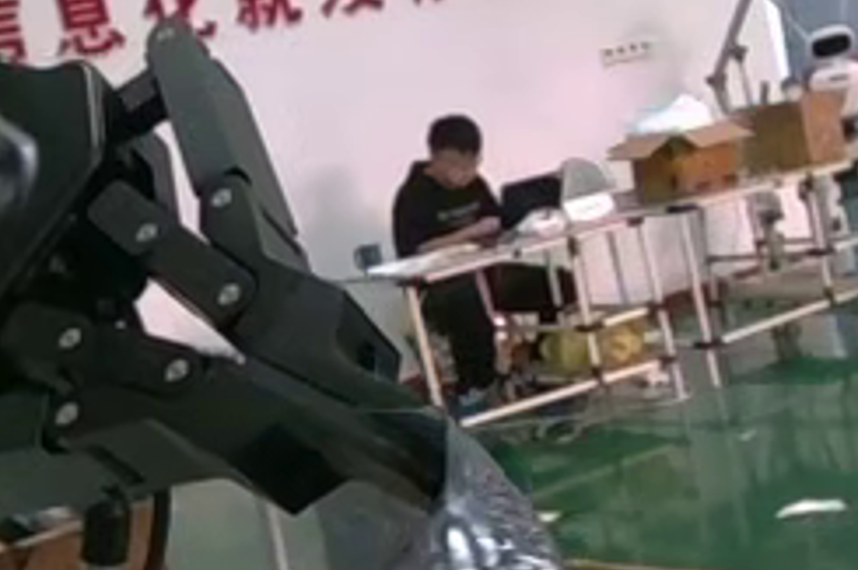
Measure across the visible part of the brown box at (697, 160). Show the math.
Physical size ≈ 41.1 cm
Edge pixels: (635, 172), (749, 151)
Size in pixels = √((749 − 635)² + (172 − 151)²) = 116 px
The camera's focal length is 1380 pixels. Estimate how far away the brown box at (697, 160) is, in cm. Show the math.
Distance from the camera = focal length × physical size ÷ size in pixels = 1380 × 41.1 ÷ 116 = 488.9 cm
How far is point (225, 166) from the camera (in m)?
0.277
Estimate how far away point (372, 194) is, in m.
5.568
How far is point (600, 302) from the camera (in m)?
5.437
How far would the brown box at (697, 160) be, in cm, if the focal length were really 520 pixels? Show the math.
Distance from the camera = focal length × physical size ÷ size in pixels = 520 × 41.1 ÷ 116 = 184.2 cm
